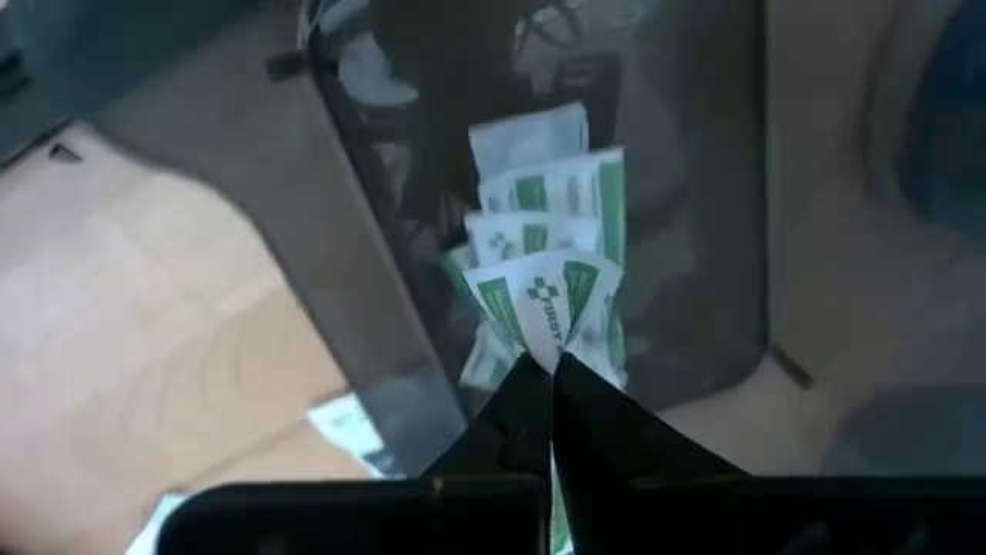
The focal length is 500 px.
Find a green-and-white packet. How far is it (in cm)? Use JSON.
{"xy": [529, 139], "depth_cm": 13.5}
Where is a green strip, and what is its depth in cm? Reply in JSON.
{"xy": [580, 272], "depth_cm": 10.9}
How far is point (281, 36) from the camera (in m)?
0.124
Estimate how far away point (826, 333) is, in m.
0.192
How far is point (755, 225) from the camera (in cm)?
16.5
